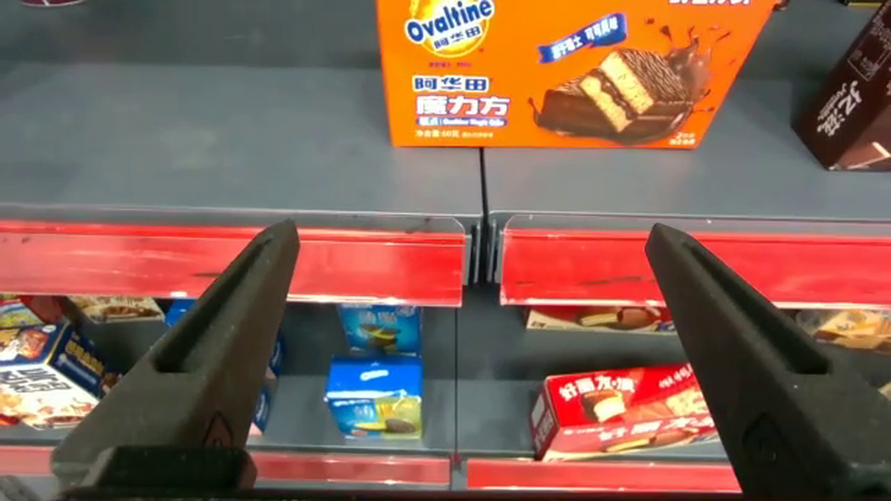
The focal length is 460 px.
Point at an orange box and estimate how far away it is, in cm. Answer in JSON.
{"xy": [571, 70], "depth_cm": 22.8}
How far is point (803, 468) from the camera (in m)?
0.069
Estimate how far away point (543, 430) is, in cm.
51.6
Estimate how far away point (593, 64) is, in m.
0.225
